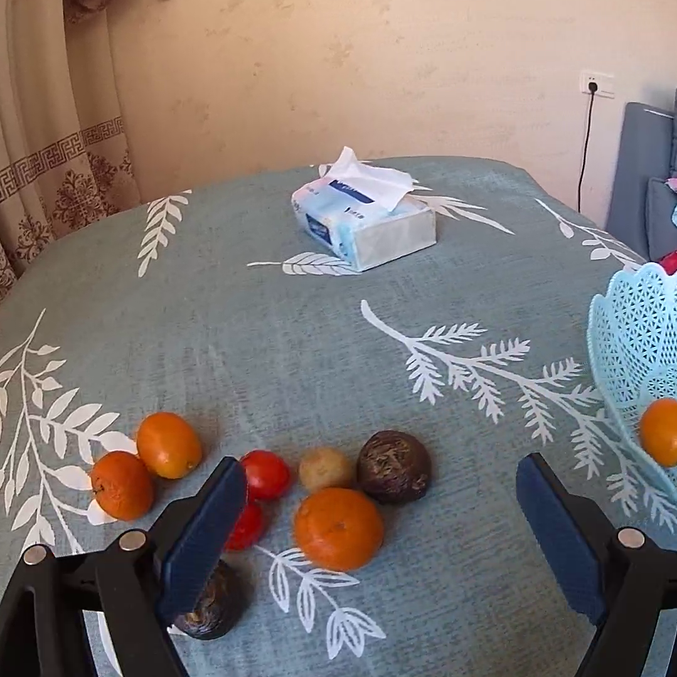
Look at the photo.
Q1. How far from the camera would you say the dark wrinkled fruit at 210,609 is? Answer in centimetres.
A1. 13.0 cm

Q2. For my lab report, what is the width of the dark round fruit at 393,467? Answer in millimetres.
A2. 37 mm

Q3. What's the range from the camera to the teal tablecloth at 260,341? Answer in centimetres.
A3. 27.4 cm

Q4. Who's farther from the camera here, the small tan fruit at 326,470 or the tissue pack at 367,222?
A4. the tissue pack

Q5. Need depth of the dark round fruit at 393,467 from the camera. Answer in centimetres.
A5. 18.1 cm

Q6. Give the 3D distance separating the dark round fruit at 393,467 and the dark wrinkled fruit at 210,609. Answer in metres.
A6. 0.111 m

